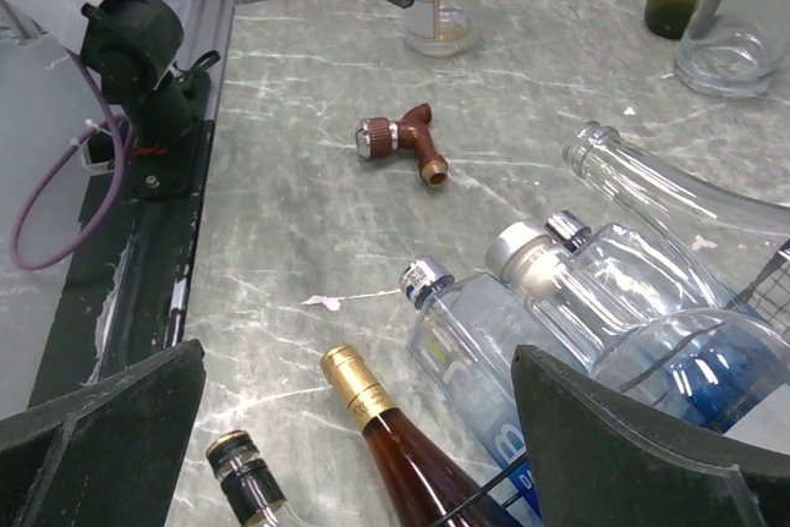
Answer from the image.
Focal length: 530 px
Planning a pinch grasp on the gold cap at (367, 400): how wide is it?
2.6 centimetres.
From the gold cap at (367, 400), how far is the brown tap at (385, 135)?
27.4 centimetres.
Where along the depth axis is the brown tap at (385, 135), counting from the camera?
50.6 centimetres.
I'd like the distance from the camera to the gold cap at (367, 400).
34.2 centimetres.
